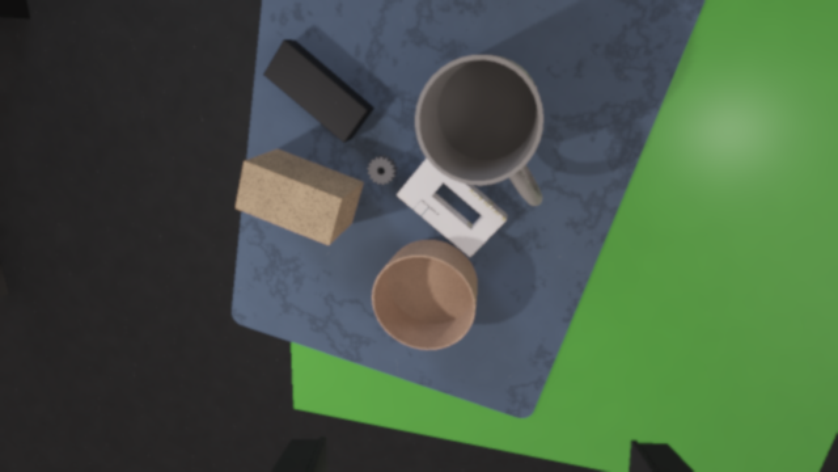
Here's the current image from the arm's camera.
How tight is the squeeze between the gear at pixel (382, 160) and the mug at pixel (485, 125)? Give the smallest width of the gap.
0.05 meters

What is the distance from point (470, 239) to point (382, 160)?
0.11 meters

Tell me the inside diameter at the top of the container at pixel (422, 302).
0.09 meters

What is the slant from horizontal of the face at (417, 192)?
0°

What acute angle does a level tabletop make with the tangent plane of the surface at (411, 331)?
87°

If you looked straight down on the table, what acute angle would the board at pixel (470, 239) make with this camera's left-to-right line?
39°

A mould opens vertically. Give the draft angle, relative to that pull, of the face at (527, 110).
90°

